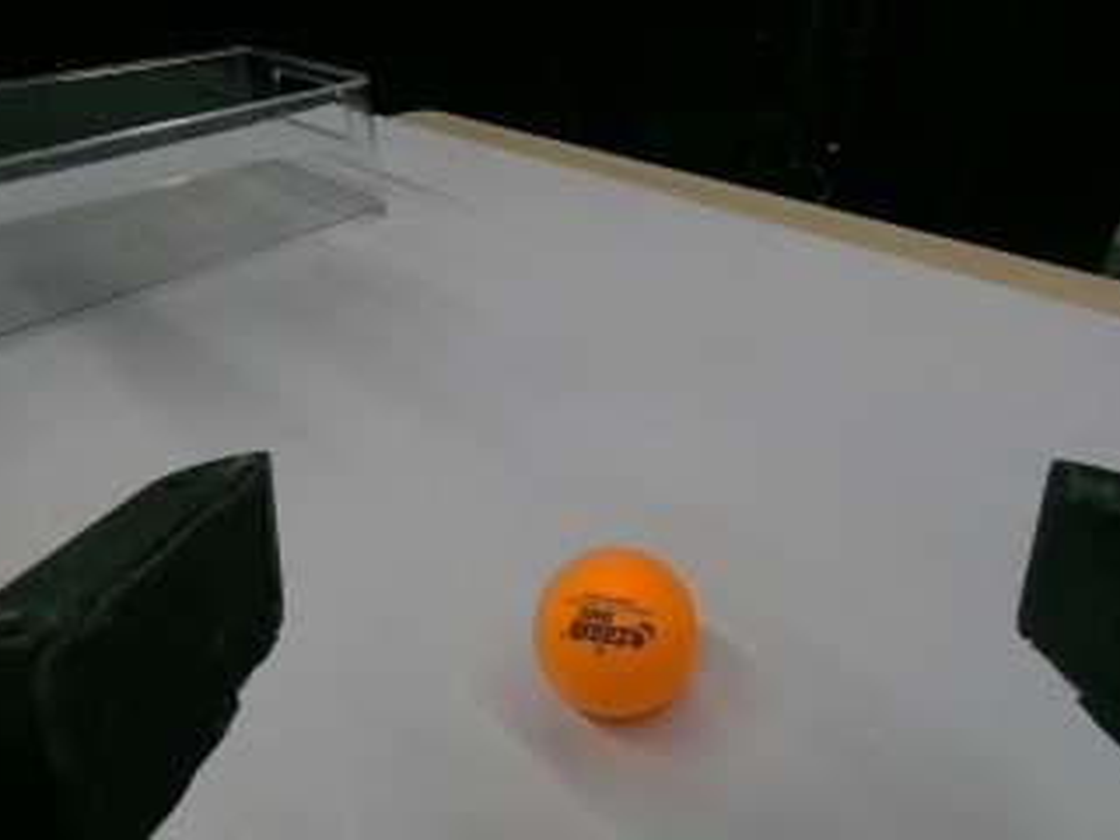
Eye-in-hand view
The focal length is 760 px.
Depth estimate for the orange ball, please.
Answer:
16.9 cm
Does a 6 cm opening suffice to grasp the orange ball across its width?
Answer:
yes
